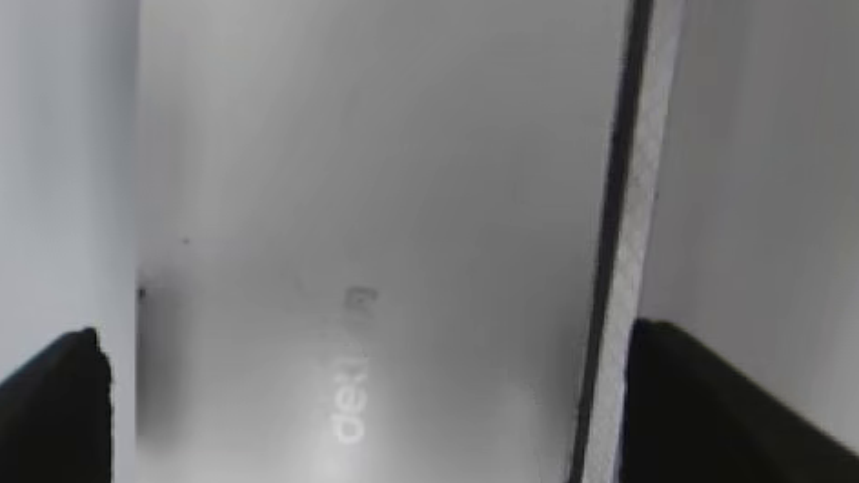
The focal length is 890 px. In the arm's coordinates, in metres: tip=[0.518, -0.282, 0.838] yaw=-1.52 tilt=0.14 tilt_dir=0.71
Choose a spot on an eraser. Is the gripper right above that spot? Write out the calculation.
Eraser: at (379, 287)
Where the gripper would land: (366, 362)
Offset right in the image ≈ 0.002 m
Offset up in the image ≈ 0.011 m
Image right, in the arm's axes = (cos(yaw), sin(yaw)) = (cos(-1.52), sin(-1.52)) = (0.051, -0.999)
Image up, in the arm's axes = (-sin(yaw), cos(yaw)) = (0.999, 0.051)
Move = offset right · image right + offset up · image up = 0.002 · (0.051, -0.999) + 0.011 · (0.999, 0.051) = (0.011, -0.001) m
New position = tip + move = (0.518, -0.282) + (0.011, -0.001) = (0.529, -0.283) m
Length of the move = √(0.011² + (-0.001)²) = 0.011 m
Lined up (within 0.02 m)? 0.011 < 0.02, so yes
